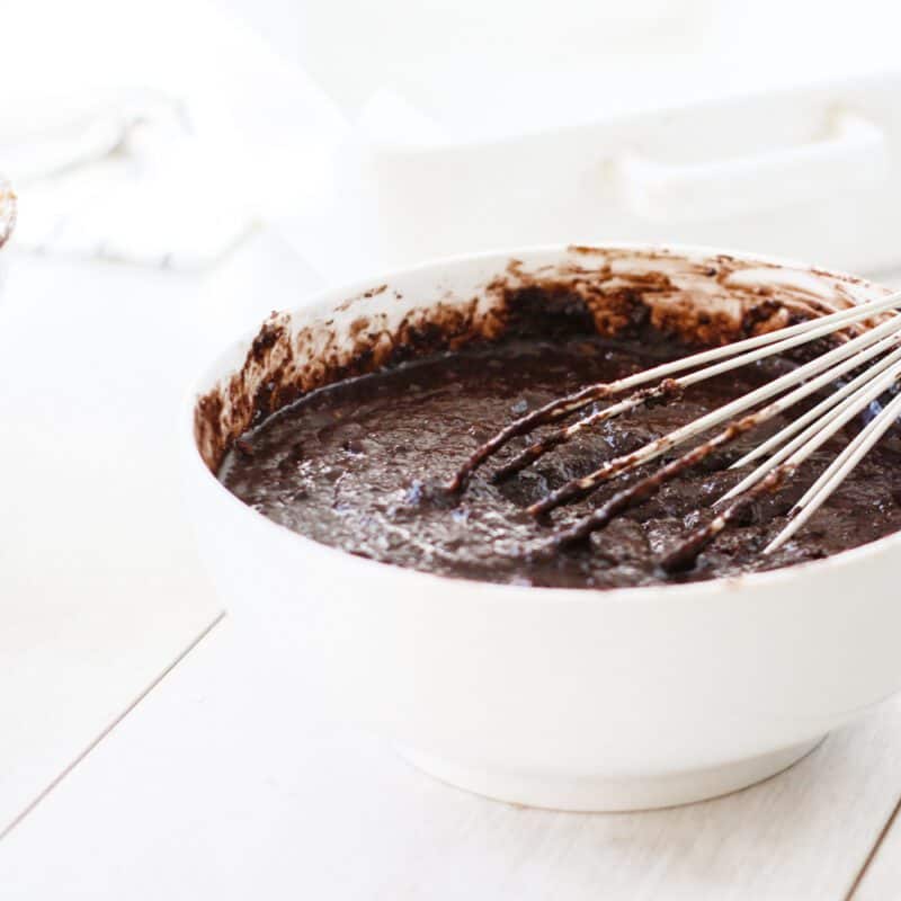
**camera to the bowl base distance pls**
Around 590 millimeters.

**Give an estimate of the distance between the bowl base at x=610, y=790 and the chocolate brownie batter at x=488, y=528.**
It's about 75 millimeters.

**Could you estimate how far the bowl rim is from the camera?**
520 millimeters from the camera.

